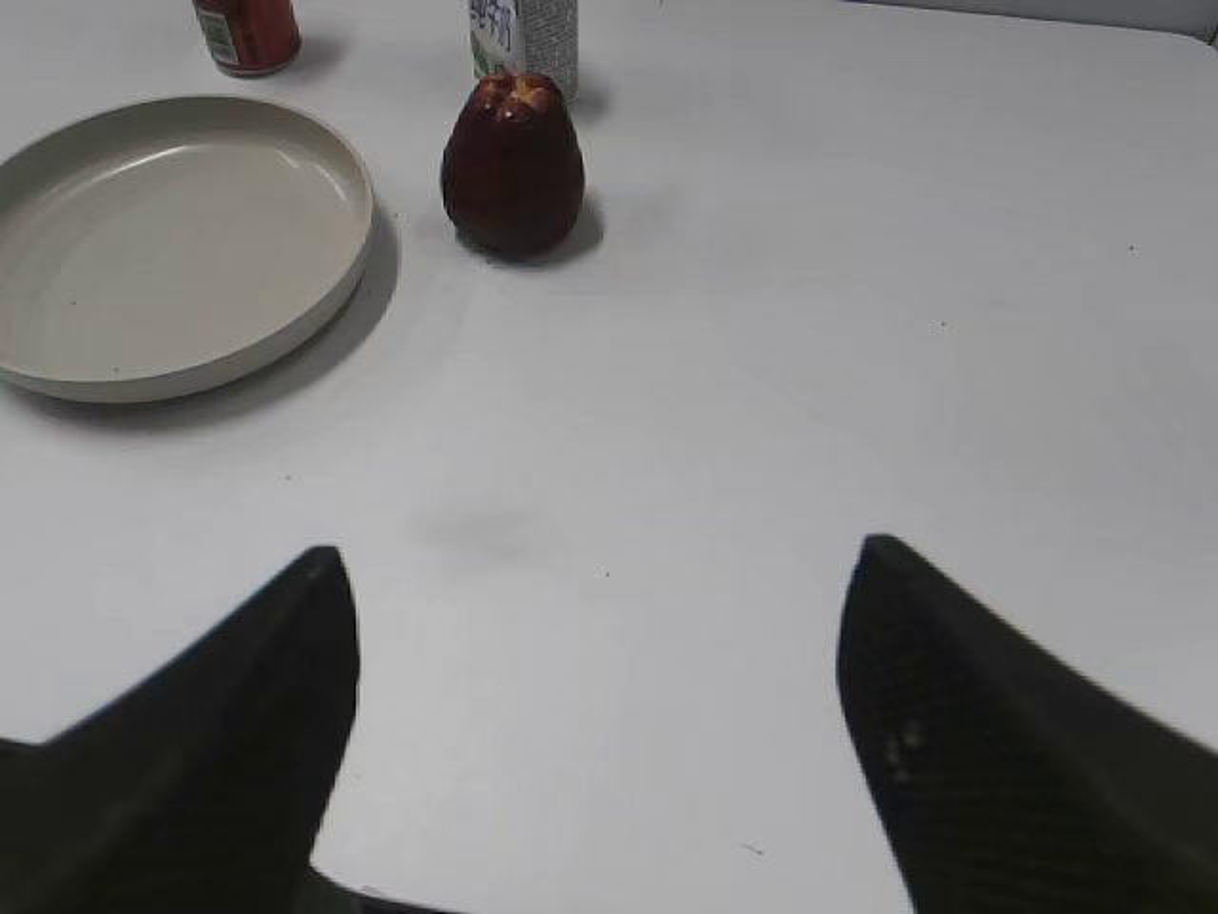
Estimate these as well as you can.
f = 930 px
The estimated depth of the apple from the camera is 0.44 meters.
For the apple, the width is 0.07 meters.
